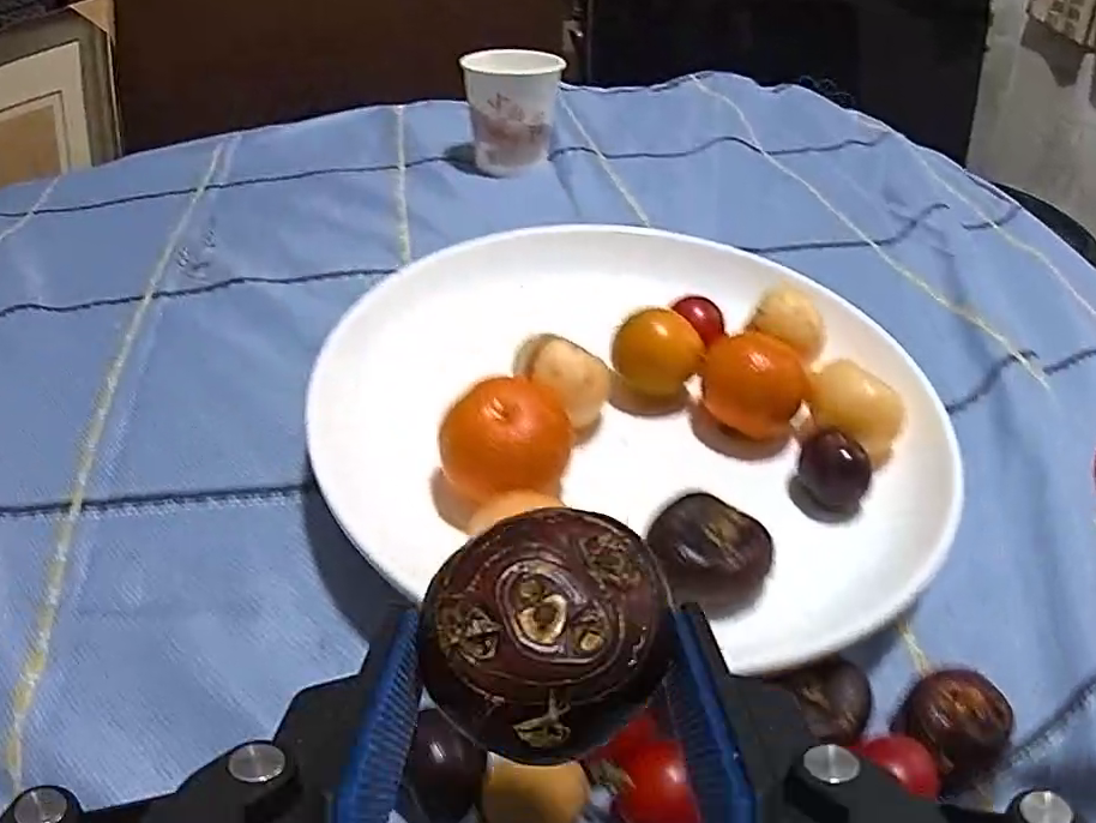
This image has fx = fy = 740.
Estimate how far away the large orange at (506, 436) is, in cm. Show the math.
Physical size ≈ 4.6 cm
Opposite edges: (439, 447), (571, 426)
Size in pixels = √((571 - 439)² + (447 - 426)²) = 134 px
Distance = focal length · physical size / size in pixels = 740 · 4.6 / 134 = 25.4 cm
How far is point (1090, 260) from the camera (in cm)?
118.9
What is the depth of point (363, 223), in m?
0.452
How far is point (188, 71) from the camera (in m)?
1.073
